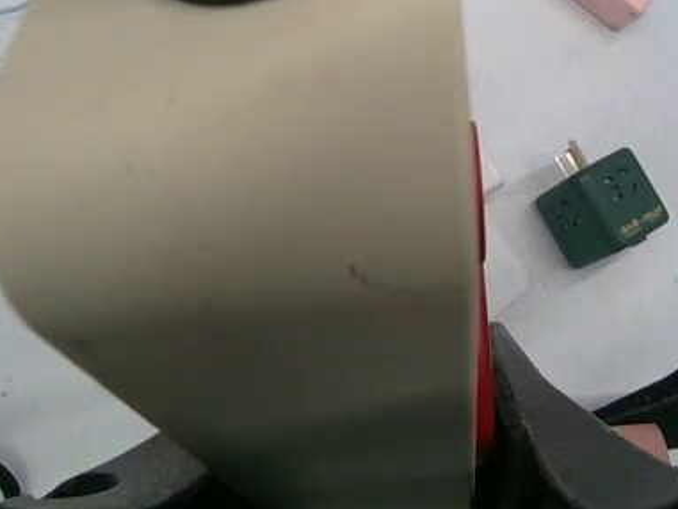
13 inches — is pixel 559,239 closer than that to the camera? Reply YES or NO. NO
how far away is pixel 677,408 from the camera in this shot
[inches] 6.3
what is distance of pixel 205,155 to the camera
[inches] 1.9
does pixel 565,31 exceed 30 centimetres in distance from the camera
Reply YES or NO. YES
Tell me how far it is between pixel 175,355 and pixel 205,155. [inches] 0.7
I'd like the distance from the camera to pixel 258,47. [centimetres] 5.1
